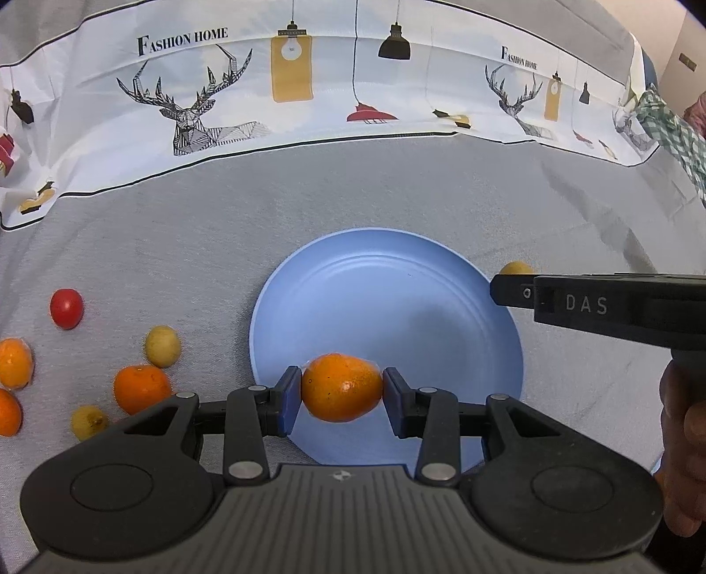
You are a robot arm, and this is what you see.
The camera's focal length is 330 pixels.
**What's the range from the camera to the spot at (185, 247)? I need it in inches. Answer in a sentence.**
The spot at (185, 247) appears at a camera distance of 10.3 in.

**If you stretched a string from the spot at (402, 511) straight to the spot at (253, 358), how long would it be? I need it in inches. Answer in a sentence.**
Between the spot at (402, 511) and the spot at (253, 358), the distance is 6.2 in.

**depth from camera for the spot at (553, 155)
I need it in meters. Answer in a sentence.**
Looking through the camera, the spot at (553, 155) is about 0.491 m away.

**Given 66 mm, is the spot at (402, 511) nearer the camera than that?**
Yep.

